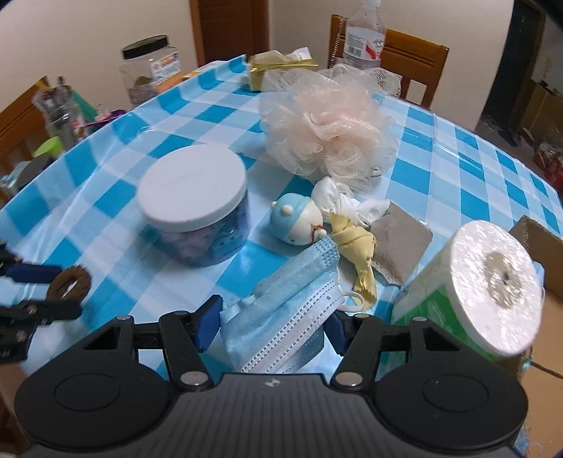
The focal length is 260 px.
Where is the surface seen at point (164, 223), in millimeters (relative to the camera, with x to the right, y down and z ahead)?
(-83, -14, 188)

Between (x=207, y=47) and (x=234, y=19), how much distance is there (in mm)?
342

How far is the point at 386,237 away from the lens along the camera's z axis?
241 millimetres

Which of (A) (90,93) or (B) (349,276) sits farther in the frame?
(A) (90,93)

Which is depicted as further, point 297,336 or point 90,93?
point 90,93

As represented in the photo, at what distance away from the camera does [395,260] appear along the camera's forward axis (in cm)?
23.2

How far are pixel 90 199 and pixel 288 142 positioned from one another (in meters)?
0.280

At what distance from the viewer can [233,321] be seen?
0.121m

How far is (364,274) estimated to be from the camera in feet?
0.728

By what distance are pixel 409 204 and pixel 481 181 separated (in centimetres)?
18.9

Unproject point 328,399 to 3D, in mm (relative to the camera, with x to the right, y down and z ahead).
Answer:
(12, 35, 49)

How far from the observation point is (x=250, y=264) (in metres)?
0.245

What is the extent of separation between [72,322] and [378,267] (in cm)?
31.4

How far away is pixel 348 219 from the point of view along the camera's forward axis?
0.757ft

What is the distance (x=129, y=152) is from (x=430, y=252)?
44.1 cm

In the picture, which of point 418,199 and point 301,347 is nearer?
point 301,347

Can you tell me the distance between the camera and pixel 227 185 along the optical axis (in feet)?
0.674

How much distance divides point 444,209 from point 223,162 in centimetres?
27.4

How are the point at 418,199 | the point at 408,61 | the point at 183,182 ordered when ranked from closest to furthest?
the point at 183,182
the point at 418,199
the point at 408,61

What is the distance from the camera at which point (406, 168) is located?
1.077 ft

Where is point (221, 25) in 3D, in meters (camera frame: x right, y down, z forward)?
(-0.418, -1.747, 1.543)

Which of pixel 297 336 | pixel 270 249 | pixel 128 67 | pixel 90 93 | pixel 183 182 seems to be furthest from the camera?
pixel 90 93

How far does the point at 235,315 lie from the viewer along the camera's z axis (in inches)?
4.79
